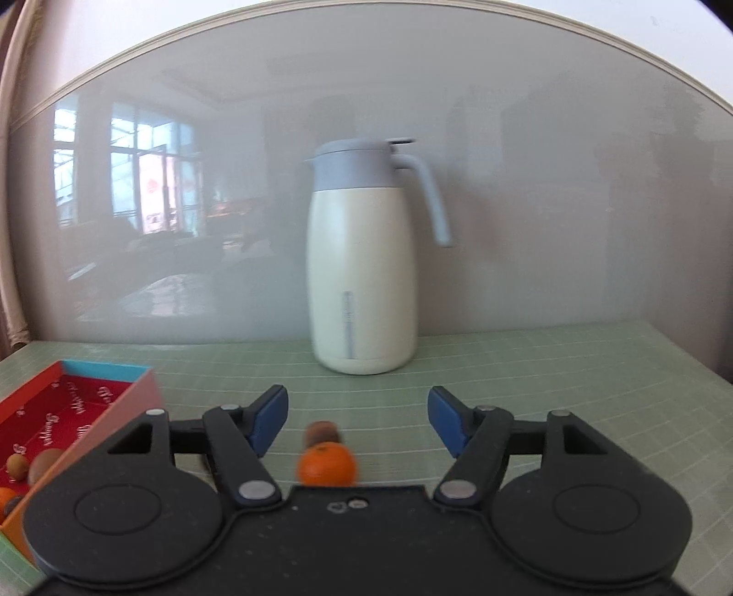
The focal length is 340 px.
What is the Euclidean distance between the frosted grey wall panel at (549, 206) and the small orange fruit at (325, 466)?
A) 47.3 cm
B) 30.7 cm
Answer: A
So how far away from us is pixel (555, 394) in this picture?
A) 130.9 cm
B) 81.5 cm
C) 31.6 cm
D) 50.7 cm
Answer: C
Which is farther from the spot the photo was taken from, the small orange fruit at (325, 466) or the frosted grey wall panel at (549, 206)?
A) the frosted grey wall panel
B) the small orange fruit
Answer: A
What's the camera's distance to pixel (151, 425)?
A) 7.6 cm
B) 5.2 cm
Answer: A
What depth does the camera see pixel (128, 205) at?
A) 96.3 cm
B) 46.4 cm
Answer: B
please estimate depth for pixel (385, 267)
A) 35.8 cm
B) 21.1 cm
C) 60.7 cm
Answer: A
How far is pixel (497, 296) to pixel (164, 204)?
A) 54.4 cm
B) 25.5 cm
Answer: A
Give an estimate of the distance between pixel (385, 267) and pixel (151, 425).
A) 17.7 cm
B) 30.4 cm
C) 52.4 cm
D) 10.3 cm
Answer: B
